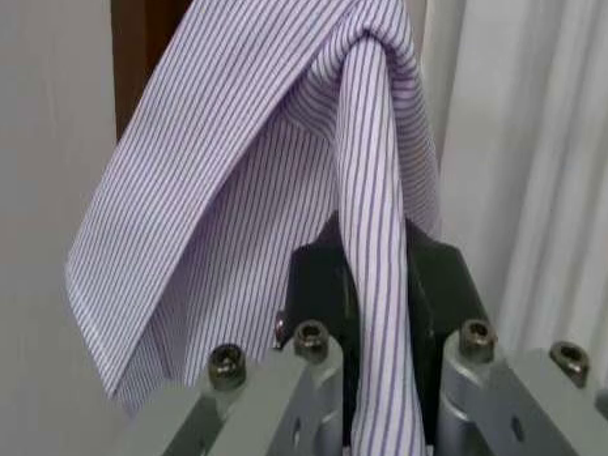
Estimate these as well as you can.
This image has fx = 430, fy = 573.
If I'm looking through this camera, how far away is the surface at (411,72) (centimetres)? 12.7 cm.
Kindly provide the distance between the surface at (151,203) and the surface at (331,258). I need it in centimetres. 6.5 cm.
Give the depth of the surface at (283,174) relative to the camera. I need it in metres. 0.146 m.
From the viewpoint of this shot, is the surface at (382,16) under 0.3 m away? Yes.
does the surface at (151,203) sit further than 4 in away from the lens Yes.
